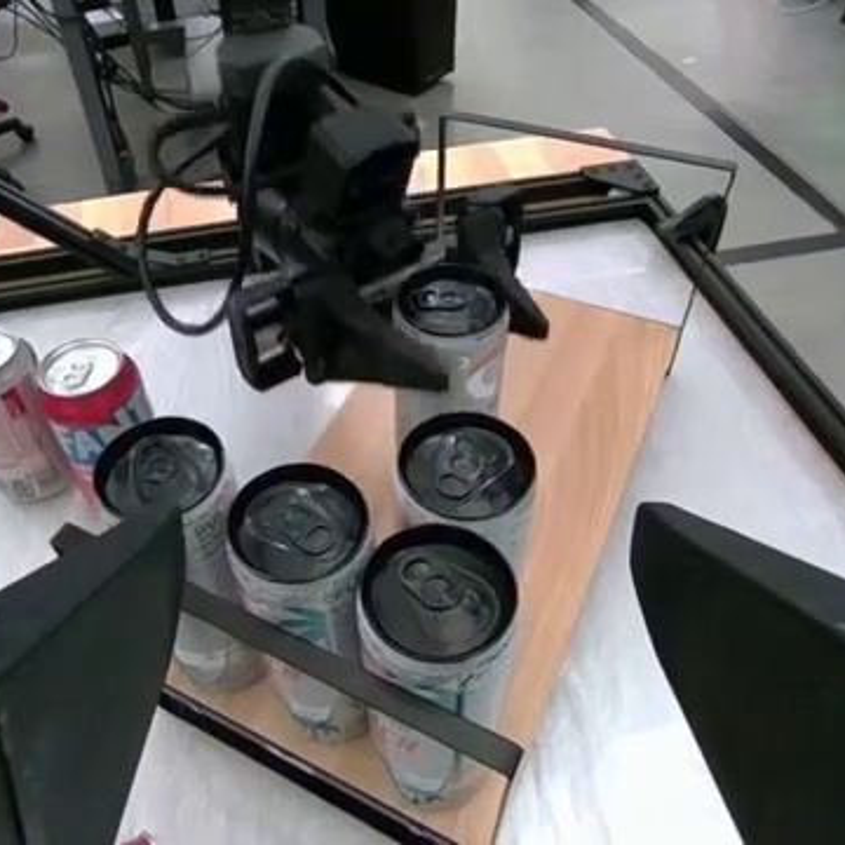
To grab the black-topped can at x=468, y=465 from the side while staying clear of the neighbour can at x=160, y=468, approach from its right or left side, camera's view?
Right

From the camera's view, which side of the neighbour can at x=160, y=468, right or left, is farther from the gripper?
Left

